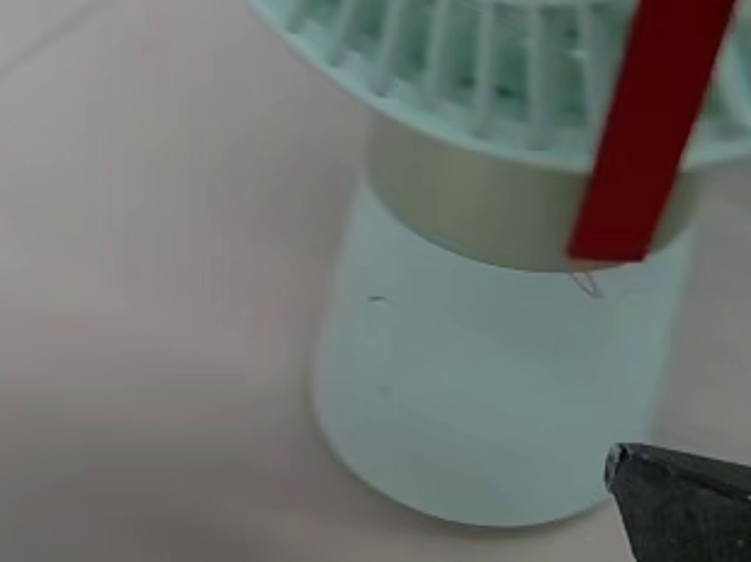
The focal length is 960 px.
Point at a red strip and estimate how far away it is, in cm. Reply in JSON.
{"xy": [674, 45], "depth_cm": 10.9}
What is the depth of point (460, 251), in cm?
17.8
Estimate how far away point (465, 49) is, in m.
0.137
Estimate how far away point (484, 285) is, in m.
0.182
